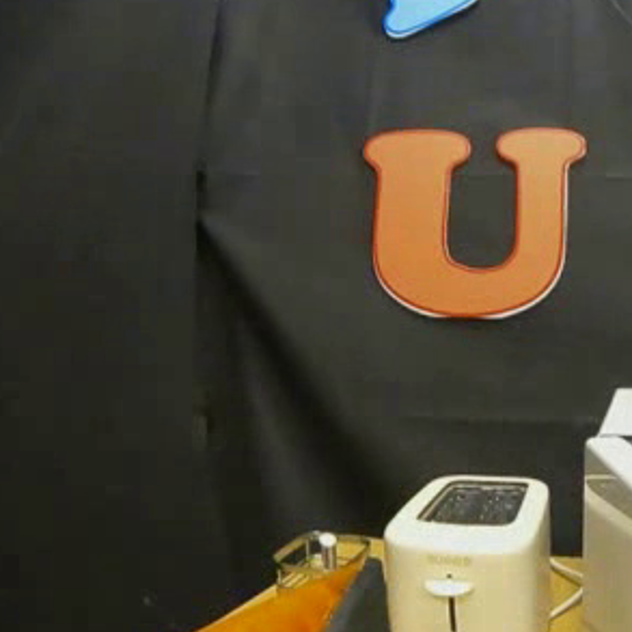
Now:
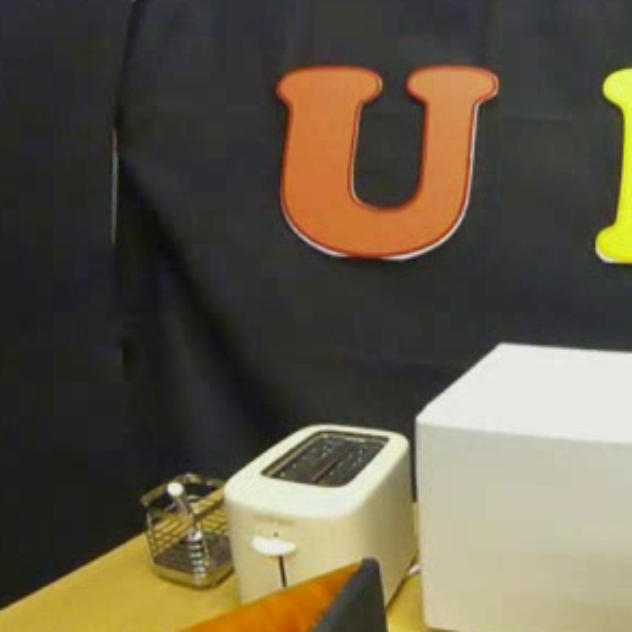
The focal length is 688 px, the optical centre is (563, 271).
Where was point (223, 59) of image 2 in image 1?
[303, 122]
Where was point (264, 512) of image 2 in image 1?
[435, 553]
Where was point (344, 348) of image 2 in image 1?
[442, 407]
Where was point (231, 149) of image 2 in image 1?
[317, 212]
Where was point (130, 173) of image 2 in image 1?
[211, 237]
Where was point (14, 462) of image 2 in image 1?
[91, 530]
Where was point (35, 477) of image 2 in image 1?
[113, 546]
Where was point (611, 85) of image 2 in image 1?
out of view
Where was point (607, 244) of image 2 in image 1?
out of view
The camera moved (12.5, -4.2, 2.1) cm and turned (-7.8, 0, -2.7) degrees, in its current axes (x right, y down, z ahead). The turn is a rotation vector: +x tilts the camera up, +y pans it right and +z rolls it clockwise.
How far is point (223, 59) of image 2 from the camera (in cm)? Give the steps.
In image 1: (303, 122)
Lens distortion: too large to triangulate
Estimated depth: about 82.8 cm
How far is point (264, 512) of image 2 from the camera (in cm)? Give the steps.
In image 1: (435, 553)
Lens distortion: too large to triangulate
Estimated depth: about 44.6 cm
